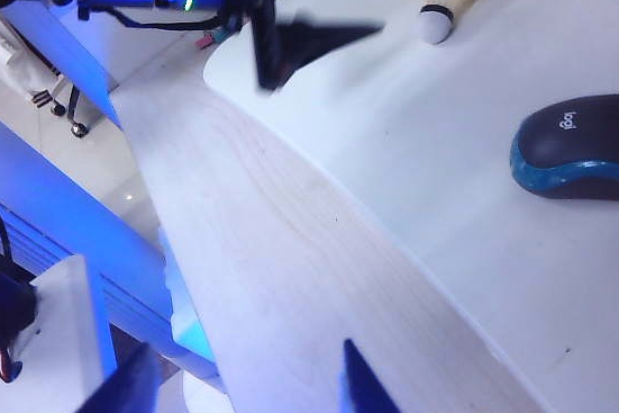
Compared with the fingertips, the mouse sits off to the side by 0.145 m right.
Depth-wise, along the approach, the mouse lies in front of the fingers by 0.157 m.
